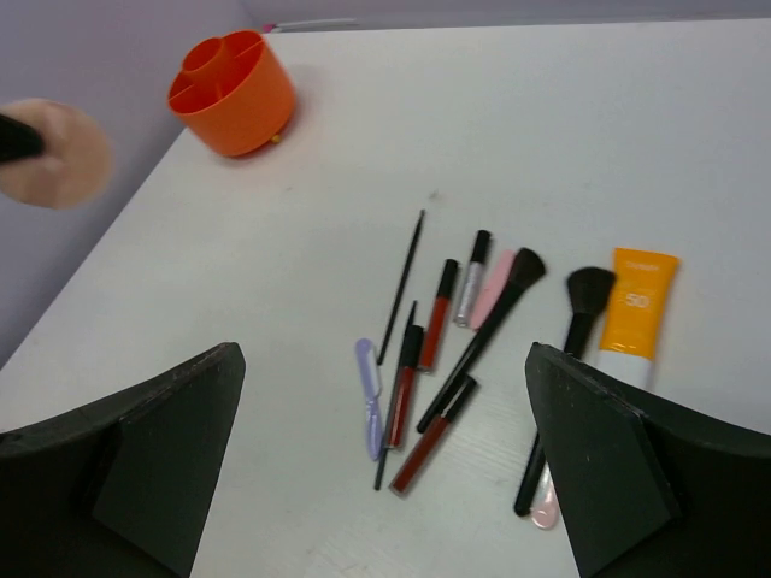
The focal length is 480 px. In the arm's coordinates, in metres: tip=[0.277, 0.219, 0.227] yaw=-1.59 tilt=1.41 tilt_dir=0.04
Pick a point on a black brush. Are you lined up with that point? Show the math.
Black brush: at (590, 283)
Spot straight below the gripper: (507, 474)
Offset right in the picture ≈ 0.083 m
Offset up in the picture ≈ 0.128 m
Picture right, in the arm's axes = (cos(yaw), sin(yaw)) = (cos(-1.59), sin(-1.59)) = (-0.019, -1.000)
Picture up, in the arm's axes = (-sin(yaw), cos(yaw)) = (1.000, -0.019)
Move = offset right * picture right + offset up * picture up = 0.083 * (-0.019, -1.000) + 0.128 * (1.000, -0.019) = (0.126, -0.085) m
New position = tip + move = (0.277, 0.219) + (0.126, -0.085) = (0.403, 0.134) m
Length of the move = sqrt(0.126^2 + (-0.085)^2) = 0.152 m
Lined up (within 0.02 m)? 0.152 >= 0.02, so no
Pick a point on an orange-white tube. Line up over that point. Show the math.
Orange-white tube: at (643, 273)
Spot straight below the gripper: (507, 474)
Offset right in the picture ≈ 0.120 m
Offset up in the picture ≈ 0.127 m
Picture right, in the arm's axes = (cos(yaw), sin(yaw)) = (cos(-1.59), sin(-1.59)) = (-0.019, -1.000)
Picture up, in the arm's axes = (-sin(yaw), cos(yaw)) = (1.000, -0.019)
Move = offset right * picture right + offset up * picture up = 0.120 * (-0.019, -1.000) + 0.127 * (1.000, -0.019) = (0.125, -0.122) m
New position = tip + move = (0.277, 0.219) + (0.125, -0.122) = (0.402, 0.097) m
Length of the move = sqrt(0.125^2 + (-0.122)^2) = 0.175 m
Lined up before moving (within 0.02 m)? 0.175 >= 0.02, so no
